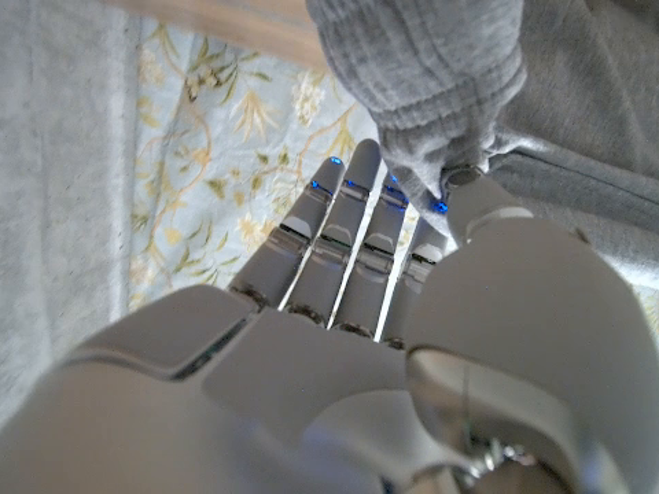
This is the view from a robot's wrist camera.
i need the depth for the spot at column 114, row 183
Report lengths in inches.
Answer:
Roughly 30.8 in.
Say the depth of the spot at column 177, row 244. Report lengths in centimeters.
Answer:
Roughly 81.7 cm.
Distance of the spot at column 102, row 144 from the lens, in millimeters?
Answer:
Roughly 731 mm.
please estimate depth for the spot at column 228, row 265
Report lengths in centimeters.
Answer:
Roughly 81.6 cm.
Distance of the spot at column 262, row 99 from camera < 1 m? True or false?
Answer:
True.
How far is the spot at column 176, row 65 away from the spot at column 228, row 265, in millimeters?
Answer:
Roughly 416 mm.
